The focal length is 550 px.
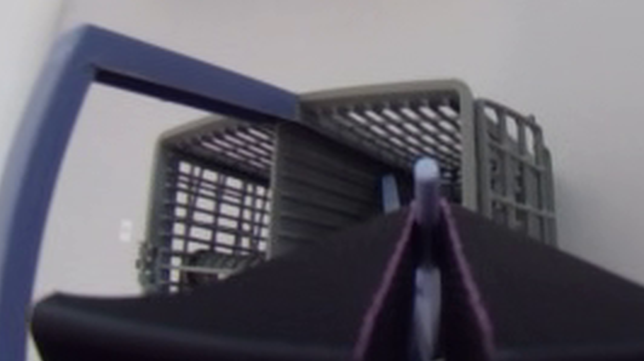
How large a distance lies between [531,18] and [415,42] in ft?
0.236

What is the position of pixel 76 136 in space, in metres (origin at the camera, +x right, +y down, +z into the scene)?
(-0.260, -0.035, 0.539)

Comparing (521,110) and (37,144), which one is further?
(521,110)

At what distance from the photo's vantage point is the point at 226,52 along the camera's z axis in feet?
1.364

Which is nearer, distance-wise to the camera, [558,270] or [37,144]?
[558,270]

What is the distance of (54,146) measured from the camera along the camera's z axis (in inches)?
4.90

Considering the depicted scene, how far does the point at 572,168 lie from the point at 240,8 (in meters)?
0.285

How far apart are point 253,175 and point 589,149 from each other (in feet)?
0.535

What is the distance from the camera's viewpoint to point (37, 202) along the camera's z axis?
0.120 m

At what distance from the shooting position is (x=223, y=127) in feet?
0.745

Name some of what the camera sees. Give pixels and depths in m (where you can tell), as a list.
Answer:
- basket [311,175]: 0.215 m
- thin pale cutlery handle [427,187]

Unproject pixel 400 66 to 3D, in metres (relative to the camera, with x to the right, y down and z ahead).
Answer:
(0.046, -0.067, 0.316)

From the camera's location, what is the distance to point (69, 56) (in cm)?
12.9

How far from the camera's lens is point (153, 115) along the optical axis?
457mm

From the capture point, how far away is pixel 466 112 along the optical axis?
17.6cm

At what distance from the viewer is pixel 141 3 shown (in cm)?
51.7

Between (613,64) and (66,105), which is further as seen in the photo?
(613,64)

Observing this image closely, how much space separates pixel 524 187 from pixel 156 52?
14.8cm
